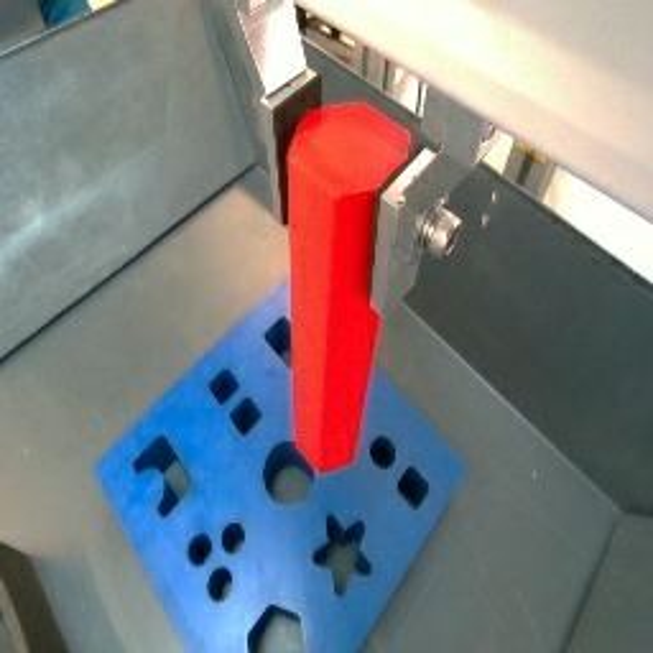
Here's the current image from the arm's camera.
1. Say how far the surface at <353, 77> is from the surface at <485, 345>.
About 25.9 centimetres apart.
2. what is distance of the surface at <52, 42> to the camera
Roughly 45.2 centimetres from the viewpoint.
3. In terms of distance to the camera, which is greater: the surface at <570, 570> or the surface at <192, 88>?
The surface at <192, 88> is further.
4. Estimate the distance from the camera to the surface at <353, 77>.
Around 43.0 centimetres.
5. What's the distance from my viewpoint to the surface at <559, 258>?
About 33.7 centimetres from the camera.
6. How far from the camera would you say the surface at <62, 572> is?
I'd estimate 35.0 centimetres.
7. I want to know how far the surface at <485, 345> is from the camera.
42.1 centimetres, roughly.
